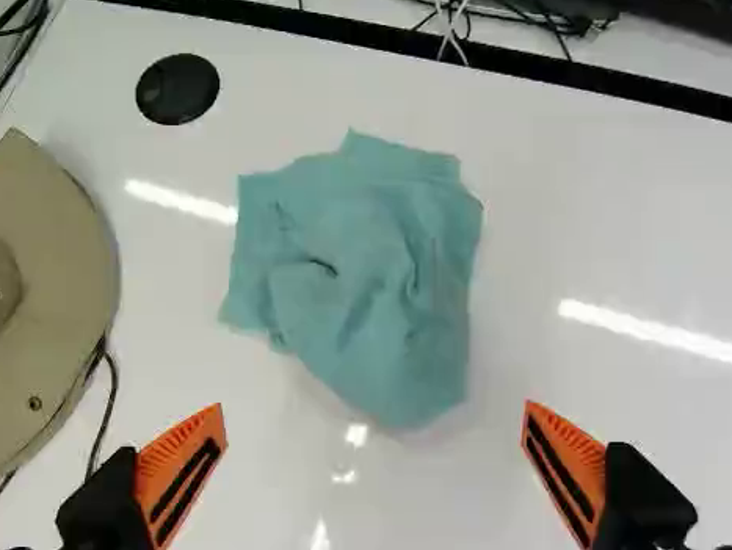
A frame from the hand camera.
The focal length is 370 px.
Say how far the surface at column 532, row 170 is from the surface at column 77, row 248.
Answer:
17.0 inches
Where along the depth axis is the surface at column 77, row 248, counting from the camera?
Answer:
13.7 inches
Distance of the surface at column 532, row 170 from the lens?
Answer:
14.9 inches
